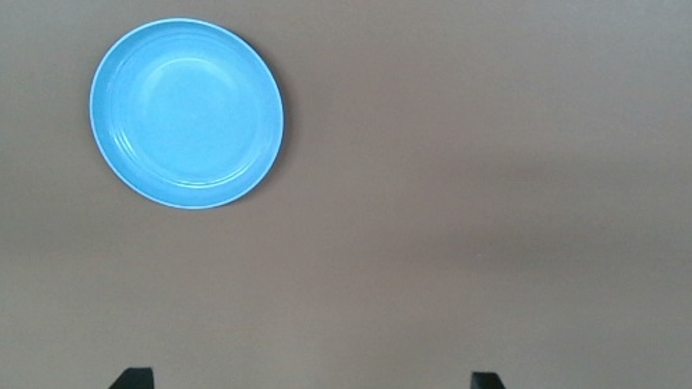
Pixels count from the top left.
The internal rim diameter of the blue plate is 18.6cm.
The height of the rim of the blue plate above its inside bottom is 1.5cm.
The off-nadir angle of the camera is 17°.
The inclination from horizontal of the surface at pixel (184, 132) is 2°.
